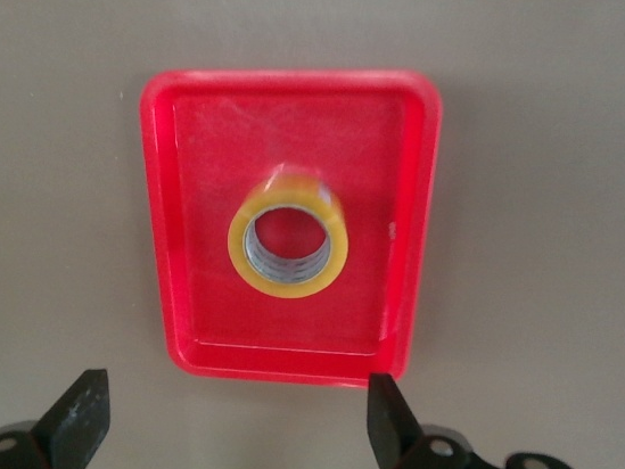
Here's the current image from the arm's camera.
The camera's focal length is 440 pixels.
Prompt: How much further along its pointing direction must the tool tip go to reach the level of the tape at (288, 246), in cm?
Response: Around 30 centimeters to go.

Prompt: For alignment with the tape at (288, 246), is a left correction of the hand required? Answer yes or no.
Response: No.

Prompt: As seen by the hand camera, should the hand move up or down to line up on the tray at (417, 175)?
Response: Up from the camera's view.

